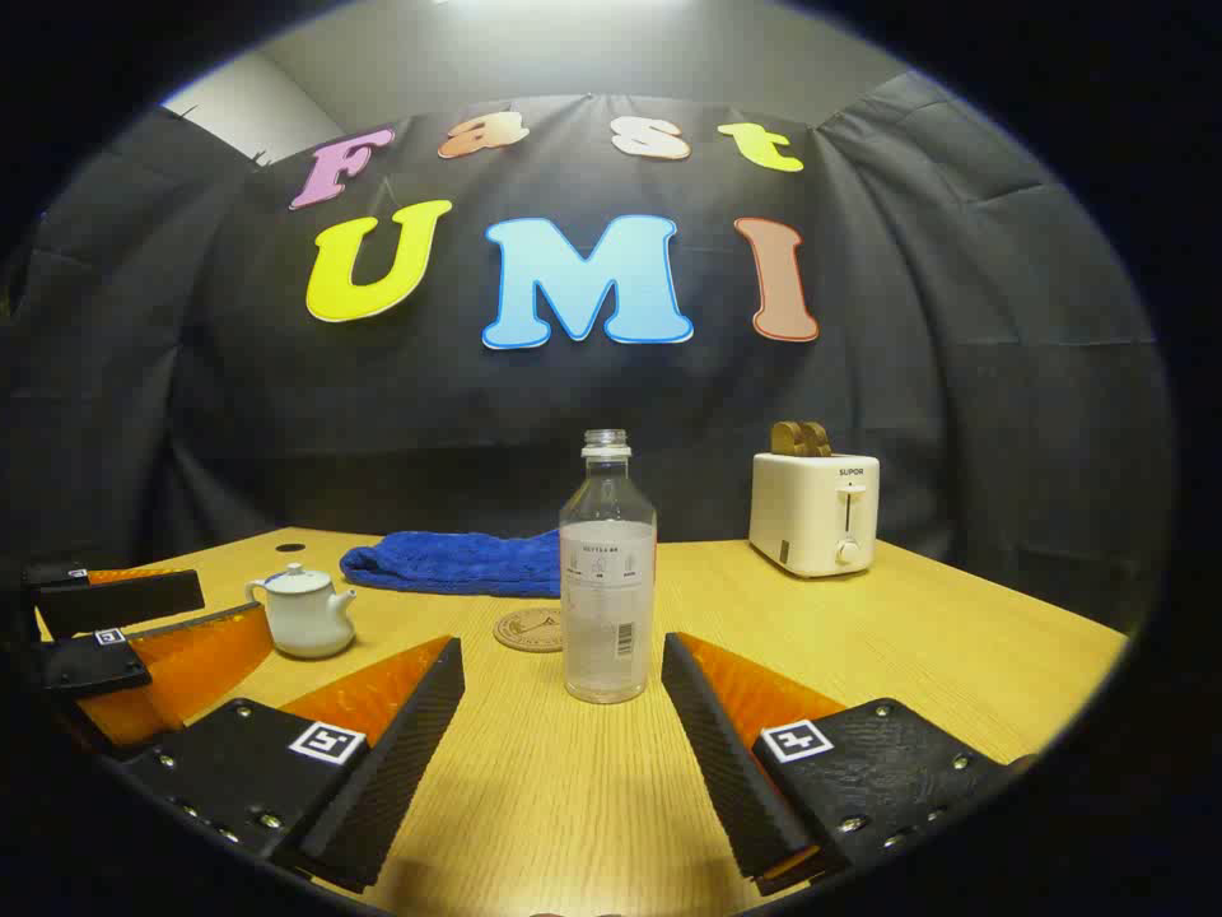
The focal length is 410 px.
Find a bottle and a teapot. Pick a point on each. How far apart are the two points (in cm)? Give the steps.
Bottle: at (607, 513), depth ≈ 21.6 cm
Teapot: at (308, 622), depth ≈ 25.8 cm
Difference in the image plane ≈ 25.5 cm
Depth difference = 25.8 - 21.6 = 4.2 cm
Distance = √(difference in the image plane² + depth difference²) = √(25.5² + 4.2²) = 25.8 cm
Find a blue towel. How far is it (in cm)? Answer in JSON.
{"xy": [421, 562], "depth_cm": 49.4}
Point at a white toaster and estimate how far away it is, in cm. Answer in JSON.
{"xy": [811, 530], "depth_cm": 40.1}
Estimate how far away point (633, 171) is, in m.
0.640
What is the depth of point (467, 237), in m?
0.684
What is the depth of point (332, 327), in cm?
71.5
